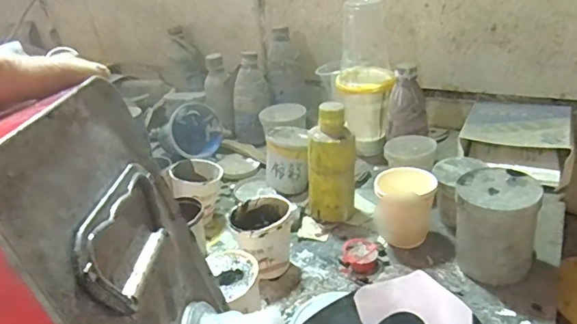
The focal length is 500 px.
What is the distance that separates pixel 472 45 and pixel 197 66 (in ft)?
1.788

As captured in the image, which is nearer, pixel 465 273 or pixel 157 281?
pixel 157 281

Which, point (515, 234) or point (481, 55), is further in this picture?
point (481, 55)

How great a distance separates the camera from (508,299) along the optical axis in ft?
1.727

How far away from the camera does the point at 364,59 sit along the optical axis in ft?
2.834

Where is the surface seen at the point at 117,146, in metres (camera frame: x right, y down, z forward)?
(-0.071, -0.006, 0.205)

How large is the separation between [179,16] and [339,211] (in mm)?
603

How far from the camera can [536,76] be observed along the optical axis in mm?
774

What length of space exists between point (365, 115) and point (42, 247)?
2.215ft

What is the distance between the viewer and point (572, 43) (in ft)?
2.384

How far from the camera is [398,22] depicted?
826 mm

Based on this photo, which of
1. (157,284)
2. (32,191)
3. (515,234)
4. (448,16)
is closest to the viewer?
(32,191)

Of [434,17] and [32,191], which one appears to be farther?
[434,17]

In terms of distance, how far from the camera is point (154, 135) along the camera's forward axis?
3.066 feet

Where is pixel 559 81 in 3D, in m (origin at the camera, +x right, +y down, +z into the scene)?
(0.414, -0.124, 0.759)

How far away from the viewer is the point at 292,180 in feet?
2.378

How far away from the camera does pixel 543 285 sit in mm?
534

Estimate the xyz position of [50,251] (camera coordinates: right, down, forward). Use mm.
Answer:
(-70, 26, 146)

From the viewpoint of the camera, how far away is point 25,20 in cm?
121.0

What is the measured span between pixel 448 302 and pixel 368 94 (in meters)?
0.551

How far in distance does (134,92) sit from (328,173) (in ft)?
1.909

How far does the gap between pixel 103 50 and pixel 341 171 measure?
771mm

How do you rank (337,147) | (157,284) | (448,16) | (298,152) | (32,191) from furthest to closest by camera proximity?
(448,16), (298,152), (337,147), (157,284), (32,191)
